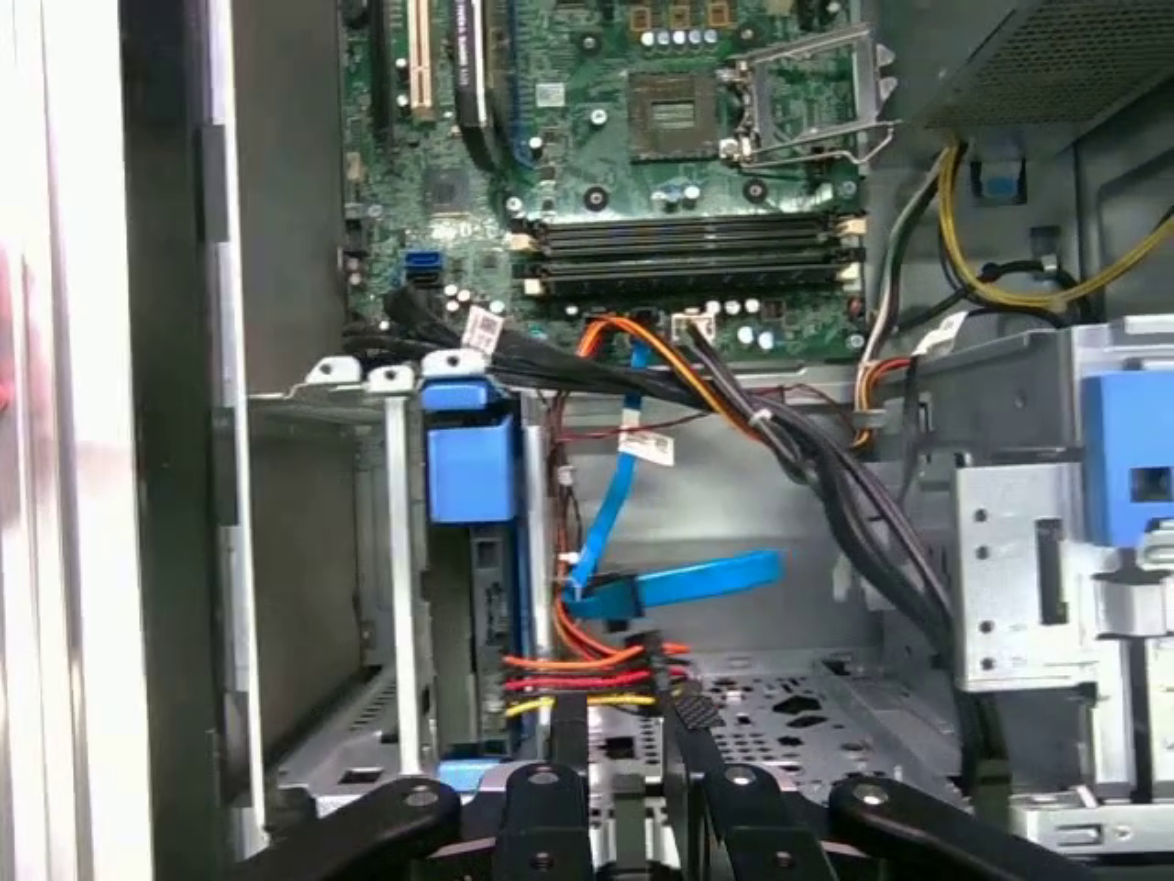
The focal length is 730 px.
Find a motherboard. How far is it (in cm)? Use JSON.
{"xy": [560, 164], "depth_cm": 34.7}
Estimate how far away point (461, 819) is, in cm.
11.3
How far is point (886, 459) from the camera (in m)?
0.318
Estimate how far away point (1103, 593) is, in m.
0.196
